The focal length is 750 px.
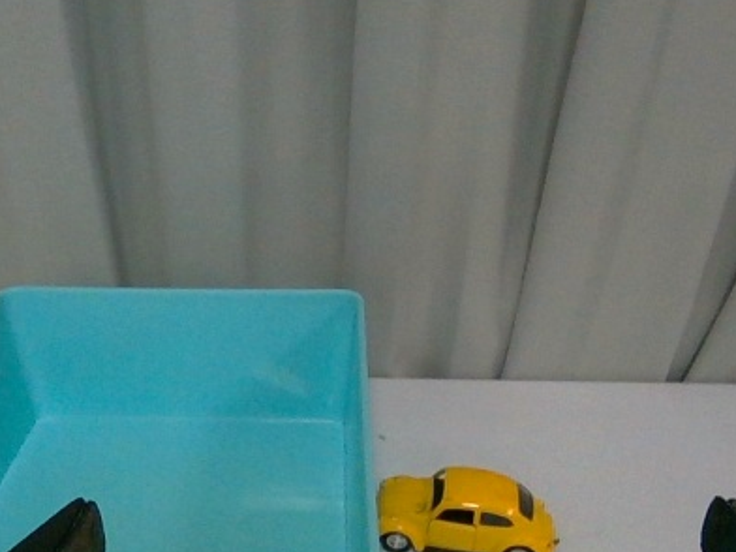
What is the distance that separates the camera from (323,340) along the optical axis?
0.496 metres

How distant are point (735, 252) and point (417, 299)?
224 mm

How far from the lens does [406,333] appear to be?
57.1 cm

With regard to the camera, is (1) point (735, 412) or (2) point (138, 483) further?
(1) point (735, 412)

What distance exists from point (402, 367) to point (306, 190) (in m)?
0.166

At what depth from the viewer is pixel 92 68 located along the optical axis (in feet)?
1.522

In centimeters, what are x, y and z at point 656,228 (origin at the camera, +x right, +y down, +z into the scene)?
(19.2, -3.1, 51.6)

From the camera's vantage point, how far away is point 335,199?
51.5 cm

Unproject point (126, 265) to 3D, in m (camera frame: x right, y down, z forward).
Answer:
(-0.174, -0.007, 0.533)

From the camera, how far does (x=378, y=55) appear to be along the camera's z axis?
0.458 metres

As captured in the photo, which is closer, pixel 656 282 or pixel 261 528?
pixel 261 528

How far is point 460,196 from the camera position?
51.2cm

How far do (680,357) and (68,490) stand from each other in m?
0.463

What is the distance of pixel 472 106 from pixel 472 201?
6.5cm

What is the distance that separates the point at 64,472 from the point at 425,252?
0.933 feet

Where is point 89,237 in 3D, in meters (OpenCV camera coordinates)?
(-0.191, -0.026, 0.506)

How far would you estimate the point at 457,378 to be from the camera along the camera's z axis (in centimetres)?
59.5

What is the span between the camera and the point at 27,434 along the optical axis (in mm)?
493

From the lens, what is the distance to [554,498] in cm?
47.5

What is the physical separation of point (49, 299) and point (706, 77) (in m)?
0.428

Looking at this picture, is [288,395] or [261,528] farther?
[288,395]
